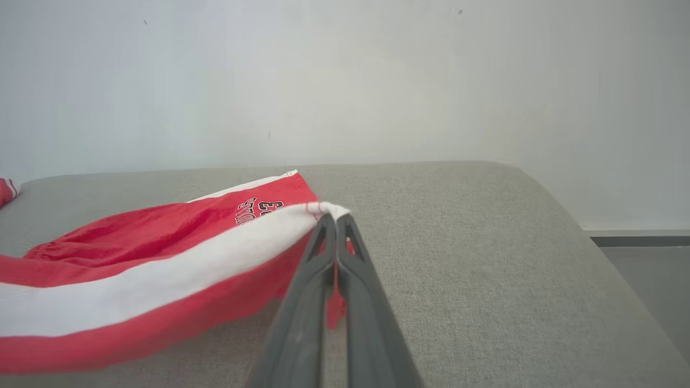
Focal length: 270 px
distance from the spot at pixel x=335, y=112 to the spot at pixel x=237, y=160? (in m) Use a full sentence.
The distance of the spot at pixel x=335, y=112 from the spot at pixel x=237, y=160 is about 0.269 m.
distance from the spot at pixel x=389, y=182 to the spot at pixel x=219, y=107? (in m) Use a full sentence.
The distance of the spot at pixel x=389, y=182 from the spot at pixel x=219, y=107 is about 0.405 m.
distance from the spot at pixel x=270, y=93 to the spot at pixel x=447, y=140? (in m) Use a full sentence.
The distance of the spot at pixel x=270, y=93 from the spot at pixel x=447, y=140 is about 0.369 m.
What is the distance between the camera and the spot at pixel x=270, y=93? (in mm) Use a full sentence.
From the lens, the spot at pixel x=270, y=93 is about 527 mm away.
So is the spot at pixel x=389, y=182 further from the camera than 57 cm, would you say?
nope
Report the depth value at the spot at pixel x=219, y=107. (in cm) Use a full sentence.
The spot at pixel x=219, y=107 has a depth from the camera of 55.8 cm.
